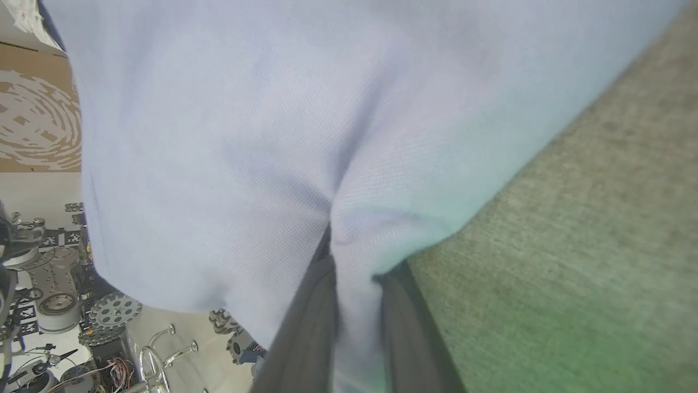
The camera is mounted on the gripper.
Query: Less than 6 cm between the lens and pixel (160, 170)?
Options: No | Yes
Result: No
